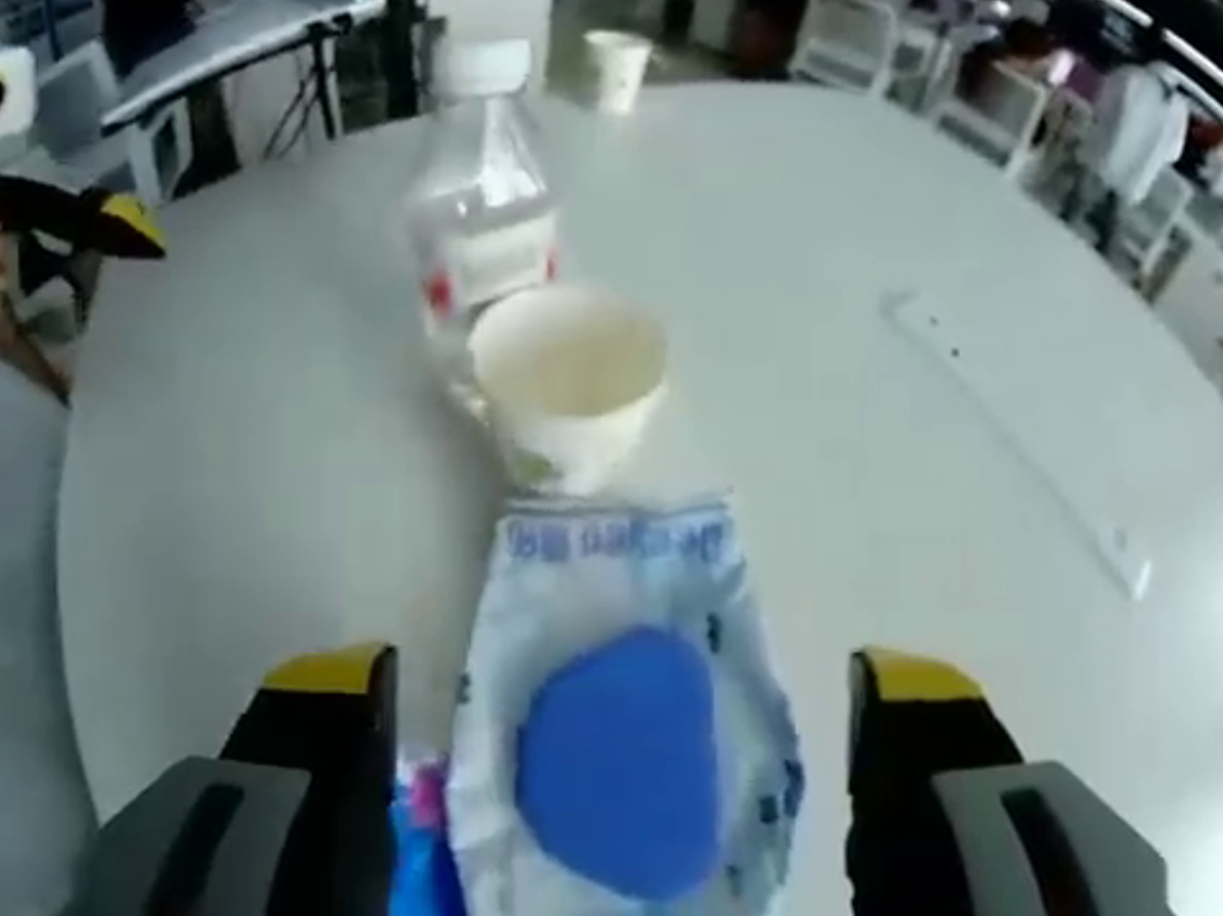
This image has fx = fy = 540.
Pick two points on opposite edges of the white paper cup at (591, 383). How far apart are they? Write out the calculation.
True size ≈ 6.3 cm
Endpoints: (488, 409), (664, 365)
Size in the image = √((664 - 488)² + (409 - 365)²) = 181 px
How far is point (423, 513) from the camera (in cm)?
23.3
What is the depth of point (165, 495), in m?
0.214
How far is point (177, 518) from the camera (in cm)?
20.8
